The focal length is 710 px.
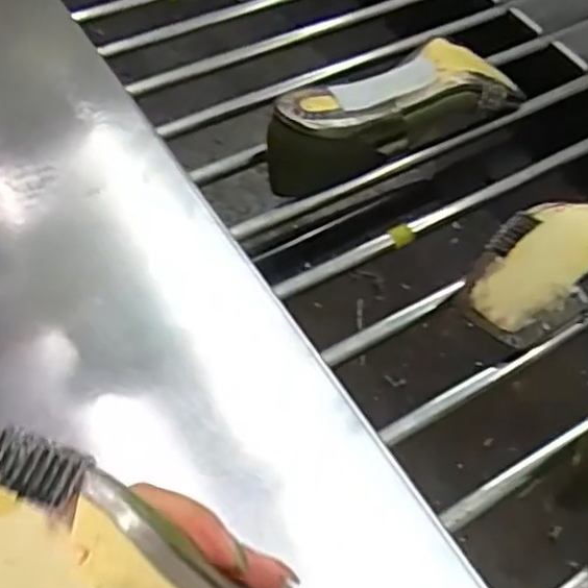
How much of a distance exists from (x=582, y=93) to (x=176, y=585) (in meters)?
0.591

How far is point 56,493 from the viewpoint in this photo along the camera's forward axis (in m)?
0.221

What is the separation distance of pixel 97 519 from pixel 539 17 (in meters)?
0.652

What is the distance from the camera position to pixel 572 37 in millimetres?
662

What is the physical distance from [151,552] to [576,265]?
329 millimetres

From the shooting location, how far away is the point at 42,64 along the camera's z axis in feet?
2.722

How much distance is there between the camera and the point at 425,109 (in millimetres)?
540

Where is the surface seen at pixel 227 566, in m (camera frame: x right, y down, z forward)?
(-0.022, 0.092, 0.245)

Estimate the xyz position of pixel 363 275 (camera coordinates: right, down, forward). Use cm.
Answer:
(7.2, -1.9, 71.6)

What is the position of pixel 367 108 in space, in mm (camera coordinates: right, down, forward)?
(56, -139, 525)

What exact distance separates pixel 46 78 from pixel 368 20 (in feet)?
1.287

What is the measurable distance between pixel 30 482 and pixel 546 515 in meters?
0.479

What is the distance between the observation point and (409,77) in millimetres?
534

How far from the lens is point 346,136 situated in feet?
1.736

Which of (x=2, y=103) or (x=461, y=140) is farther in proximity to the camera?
(x=2, y=103)

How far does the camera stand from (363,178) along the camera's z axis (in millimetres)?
560

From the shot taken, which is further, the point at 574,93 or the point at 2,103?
the point at 2,103

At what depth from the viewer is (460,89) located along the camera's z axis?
20.95 inches

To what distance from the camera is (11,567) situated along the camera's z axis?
8.34 inches

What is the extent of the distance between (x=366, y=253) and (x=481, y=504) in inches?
7.80
